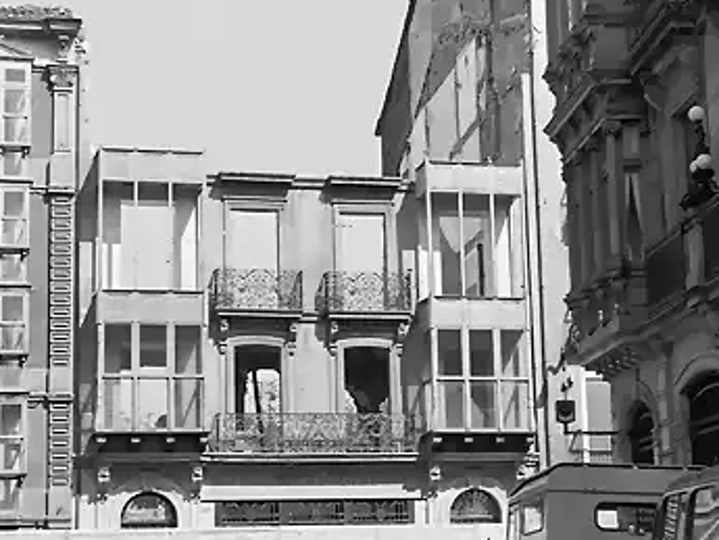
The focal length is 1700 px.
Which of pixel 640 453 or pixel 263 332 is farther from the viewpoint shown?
pixel 263 332

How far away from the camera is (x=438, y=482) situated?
43681mm

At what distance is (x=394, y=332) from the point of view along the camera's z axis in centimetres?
4501

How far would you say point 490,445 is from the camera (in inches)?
1723

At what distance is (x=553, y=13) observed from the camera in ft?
92.6

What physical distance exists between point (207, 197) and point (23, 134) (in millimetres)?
4959

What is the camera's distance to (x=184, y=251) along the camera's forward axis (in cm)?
4366

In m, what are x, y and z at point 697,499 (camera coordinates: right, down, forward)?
(2.31, 1.57, 11.69)

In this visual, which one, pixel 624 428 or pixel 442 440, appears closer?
pixel 624 428

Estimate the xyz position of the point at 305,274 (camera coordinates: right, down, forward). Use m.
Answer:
(-1.43, 0.11, 44.89)

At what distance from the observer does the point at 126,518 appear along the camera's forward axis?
4230 centimetres

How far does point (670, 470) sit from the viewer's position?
718 inches

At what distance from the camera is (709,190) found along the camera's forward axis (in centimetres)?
2089

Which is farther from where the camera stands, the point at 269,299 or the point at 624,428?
the point at 269,299

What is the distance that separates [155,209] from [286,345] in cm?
489

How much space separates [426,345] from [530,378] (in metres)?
2.84

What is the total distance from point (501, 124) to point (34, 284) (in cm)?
1375

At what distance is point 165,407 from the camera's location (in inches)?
1669

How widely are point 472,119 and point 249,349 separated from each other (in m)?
9.64

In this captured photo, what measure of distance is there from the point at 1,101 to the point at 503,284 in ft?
45.7

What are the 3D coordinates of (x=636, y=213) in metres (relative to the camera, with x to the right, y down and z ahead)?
(4.02, -0.82, 24.81)
